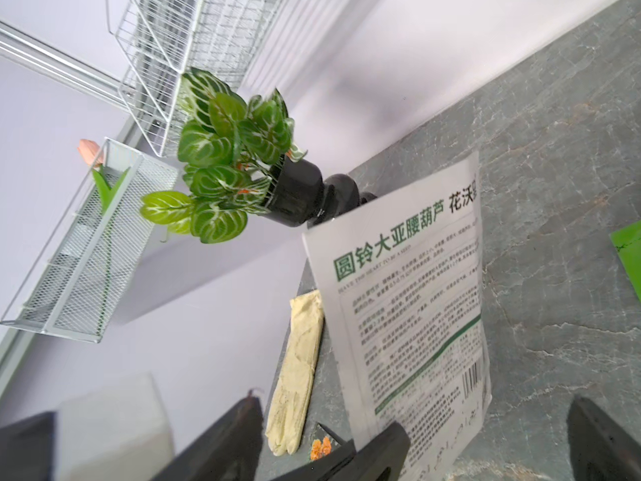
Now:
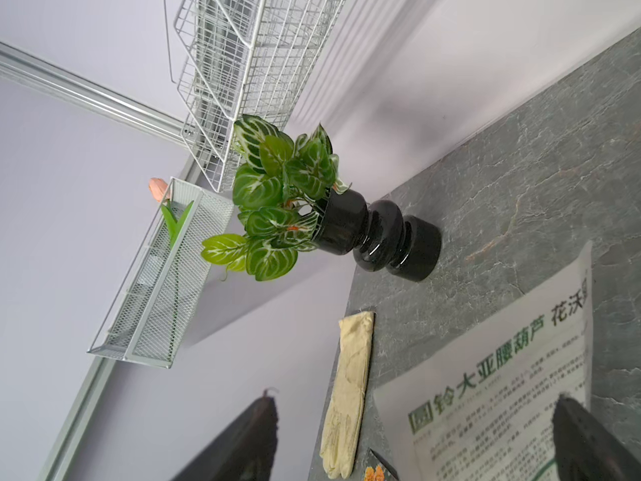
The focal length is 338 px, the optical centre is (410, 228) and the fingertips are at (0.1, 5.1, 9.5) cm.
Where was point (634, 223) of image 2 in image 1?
[570, 196]
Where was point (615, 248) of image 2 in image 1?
[553, 219]
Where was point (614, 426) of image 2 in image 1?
[544, 375]
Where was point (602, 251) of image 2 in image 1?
[542, 221]
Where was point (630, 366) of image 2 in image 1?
[560, 321]
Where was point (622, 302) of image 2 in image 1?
[557, 266]
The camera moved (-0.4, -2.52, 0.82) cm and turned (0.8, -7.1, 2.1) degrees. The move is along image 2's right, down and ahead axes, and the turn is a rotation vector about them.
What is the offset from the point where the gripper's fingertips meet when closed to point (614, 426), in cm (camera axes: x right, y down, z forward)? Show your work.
In image 1: (544, 375)
Lens distortion: small
Corrected for the turn = (544, 375) rotated by (-0.8, 7.1, -2.1) degrees = (602, 384)
Parallax in y = 384 - 426 = -42 px
Pixels from centre = 384 - 228 = 156 px
Depth = (focal length · move down - pixels from centre · move ahead) / parallax = (338 · (-2.52) - 156 · 0.82) / (-42) = (-851.76 - 127.92) / (-42) = -979.68 / (-42) = 23.3 cm
Right of the camera ≈ 14.0 cm
Down from the camera ≈ 12.8 cm
Offset = (right, down, depth) - fingertips = (14.0, 12.8, 23.3) - (0.1, 5.1, 9.5) = (13.9, 7.7, 13.8) cm
Would closing now pinch that exact spot? no
